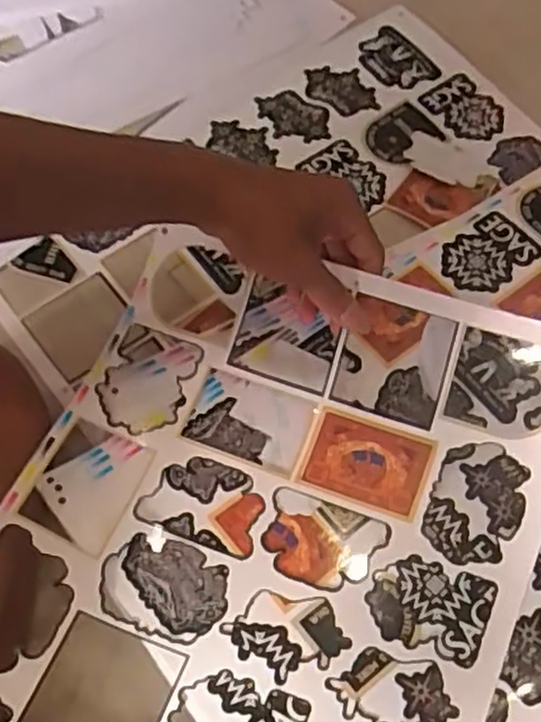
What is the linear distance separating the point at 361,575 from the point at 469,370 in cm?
16.9

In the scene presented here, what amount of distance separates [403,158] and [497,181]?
0.278 feet

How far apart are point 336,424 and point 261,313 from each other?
11.7cm

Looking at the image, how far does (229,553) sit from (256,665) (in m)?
0.074

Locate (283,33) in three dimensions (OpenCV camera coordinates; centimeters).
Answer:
(1.8, -30.1, 73.3)

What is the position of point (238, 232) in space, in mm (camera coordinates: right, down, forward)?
(-16, -69, 424)

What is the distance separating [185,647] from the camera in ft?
1.363

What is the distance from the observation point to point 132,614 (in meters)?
0.428

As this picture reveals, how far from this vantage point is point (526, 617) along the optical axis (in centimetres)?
40.5

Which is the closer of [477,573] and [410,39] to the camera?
[477,573]

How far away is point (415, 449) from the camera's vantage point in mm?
455

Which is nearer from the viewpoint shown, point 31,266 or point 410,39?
point 31,266

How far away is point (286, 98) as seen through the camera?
685 millimetres

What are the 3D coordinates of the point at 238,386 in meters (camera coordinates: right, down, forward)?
(-0.021, 0.021, 0.507)

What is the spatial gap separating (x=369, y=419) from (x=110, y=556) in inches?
7.51

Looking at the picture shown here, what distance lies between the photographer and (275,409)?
0.498 m

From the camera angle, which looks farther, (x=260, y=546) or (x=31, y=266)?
(x=31, y=266)

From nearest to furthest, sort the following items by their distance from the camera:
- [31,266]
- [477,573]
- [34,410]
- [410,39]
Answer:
[477,573] < [34,410] < [31,266] < [410,39]

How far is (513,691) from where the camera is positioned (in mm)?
385

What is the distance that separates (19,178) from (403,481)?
27.5 centimetres

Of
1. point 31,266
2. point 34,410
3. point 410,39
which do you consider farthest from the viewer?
point 410,39

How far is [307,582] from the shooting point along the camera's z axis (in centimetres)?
43.2

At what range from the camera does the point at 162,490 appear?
46.9 centimetres
